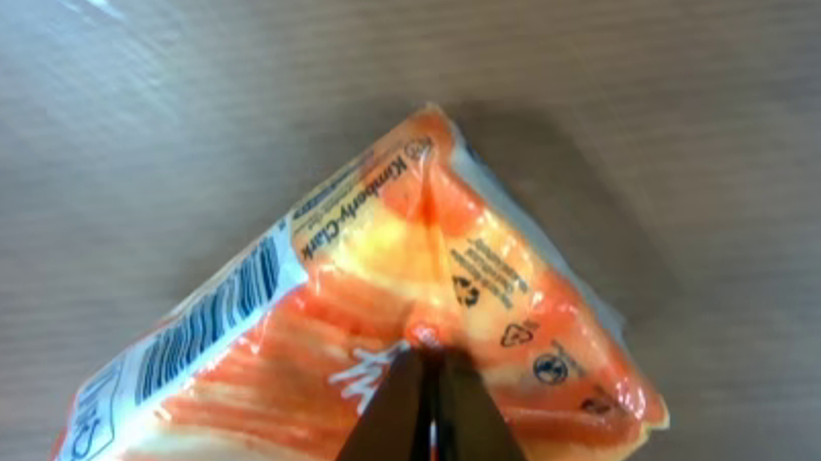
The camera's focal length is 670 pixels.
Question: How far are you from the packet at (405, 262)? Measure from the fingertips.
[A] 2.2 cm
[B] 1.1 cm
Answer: [A] 2.2 cm

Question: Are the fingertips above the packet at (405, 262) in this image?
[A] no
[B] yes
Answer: [A] no

